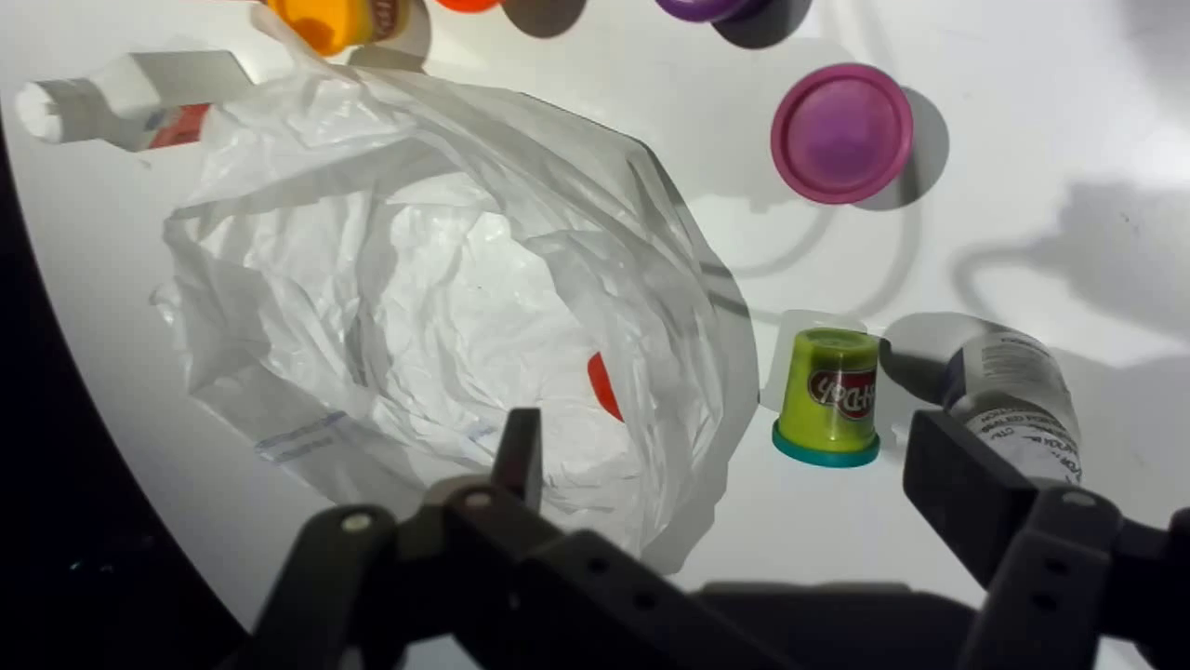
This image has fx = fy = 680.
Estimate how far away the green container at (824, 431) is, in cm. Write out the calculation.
Real size ≈ 3.8 cm
Opposite edges: (785, 397), (875, 397)
Size in the image = 875 - 785 = 90 px
Depth = focal length · real size / size in the image = 680 · 3.8 / 90 = 28.7 cm
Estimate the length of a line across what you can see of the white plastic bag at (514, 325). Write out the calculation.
Real size ≈ 31.6 cm
Opposite edges: (173, 215), (722, 392)
Size in the image = √((722 - 173)² + (392 - 215)²) = 577 px
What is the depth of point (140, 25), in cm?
46.8
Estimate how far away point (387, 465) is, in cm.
46.7
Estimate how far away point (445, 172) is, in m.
0.382
